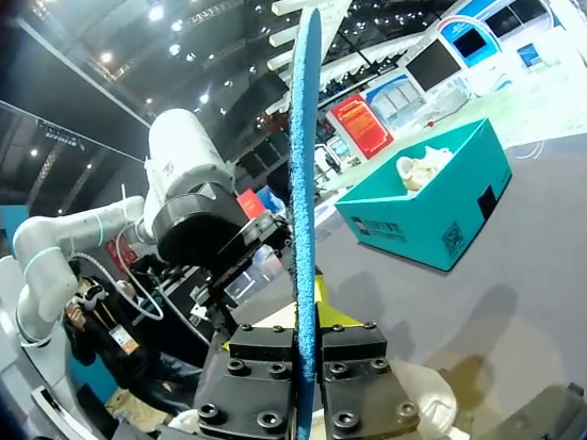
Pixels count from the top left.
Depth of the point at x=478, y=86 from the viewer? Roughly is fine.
3.6 m.
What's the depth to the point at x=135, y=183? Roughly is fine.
5.9 m.
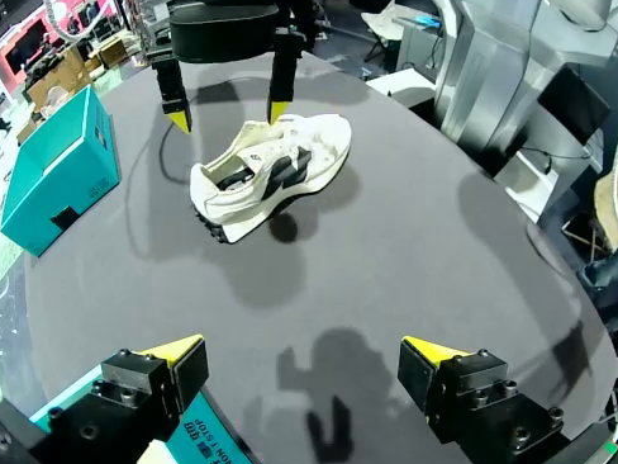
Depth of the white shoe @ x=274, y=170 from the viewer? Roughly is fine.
0.3 m.
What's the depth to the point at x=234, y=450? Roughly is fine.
0.2 m.
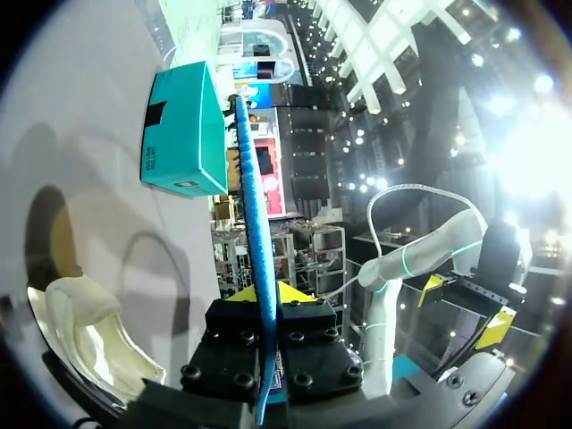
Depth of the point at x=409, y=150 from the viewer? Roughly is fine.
4.0 m.
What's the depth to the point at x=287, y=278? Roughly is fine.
2.5 m.
